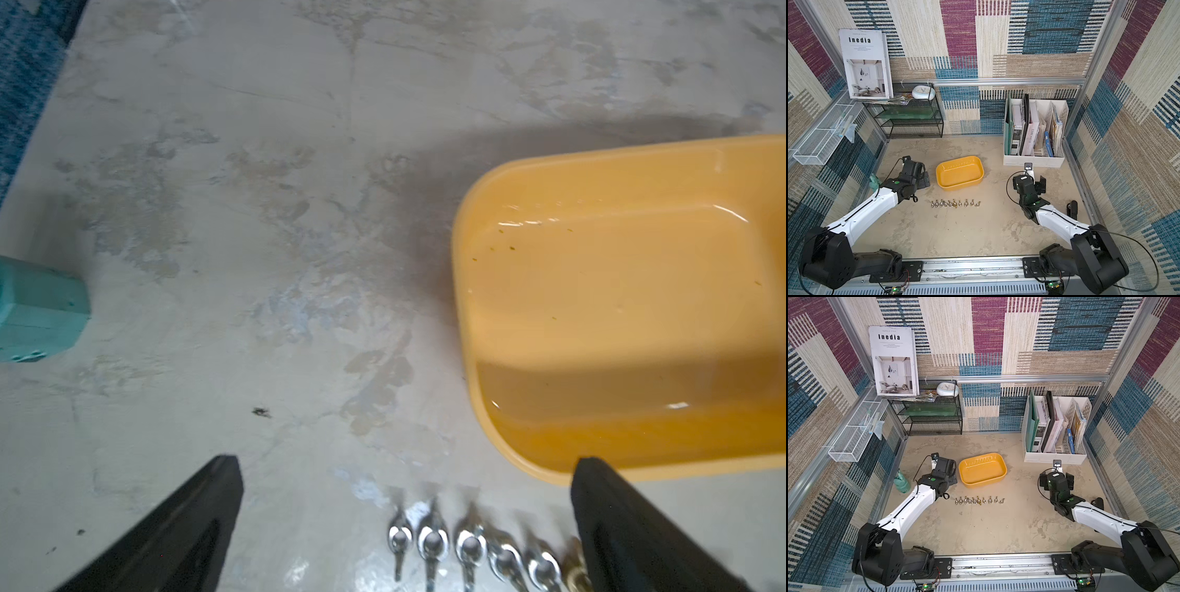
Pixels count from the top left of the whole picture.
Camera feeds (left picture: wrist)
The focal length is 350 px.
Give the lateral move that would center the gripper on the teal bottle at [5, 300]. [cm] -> 24 to the left
